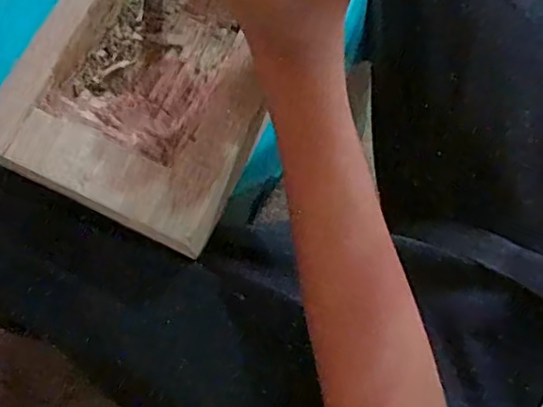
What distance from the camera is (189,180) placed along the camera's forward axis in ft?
0.98

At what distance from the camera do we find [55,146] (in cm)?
30.3

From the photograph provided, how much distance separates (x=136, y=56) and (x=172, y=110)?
42 mm

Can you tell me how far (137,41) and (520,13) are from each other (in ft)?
0.85

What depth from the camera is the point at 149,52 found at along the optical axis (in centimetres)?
34.9

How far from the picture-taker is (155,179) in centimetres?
29.8

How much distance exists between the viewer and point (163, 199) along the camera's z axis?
0.970 feet

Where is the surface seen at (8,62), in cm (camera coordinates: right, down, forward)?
(-17.9, -9.6, 37.6)

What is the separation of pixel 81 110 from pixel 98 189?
0.193ft

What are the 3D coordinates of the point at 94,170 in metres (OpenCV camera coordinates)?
(-0.094, -0.018, 0.300)

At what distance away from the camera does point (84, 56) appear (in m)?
0.34

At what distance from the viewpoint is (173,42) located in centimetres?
35.2

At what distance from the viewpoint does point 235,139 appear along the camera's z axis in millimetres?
308

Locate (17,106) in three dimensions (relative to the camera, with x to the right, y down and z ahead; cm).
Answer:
(-14.0, -5.3, 30.5)

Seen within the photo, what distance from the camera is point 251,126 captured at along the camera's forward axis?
311 millimetres
